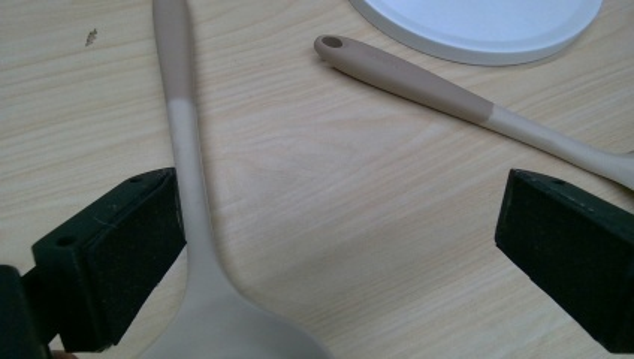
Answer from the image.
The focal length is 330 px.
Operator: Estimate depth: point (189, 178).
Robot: Approximately 0.166 meters.
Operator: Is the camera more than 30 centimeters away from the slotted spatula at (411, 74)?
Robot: Nope.
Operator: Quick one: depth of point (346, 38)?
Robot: Approximately 0.210 meters.
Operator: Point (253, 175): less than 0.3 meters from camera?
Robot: Yep.
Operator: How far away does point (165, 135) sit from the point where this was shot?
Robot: Approximately 0.194 meters.
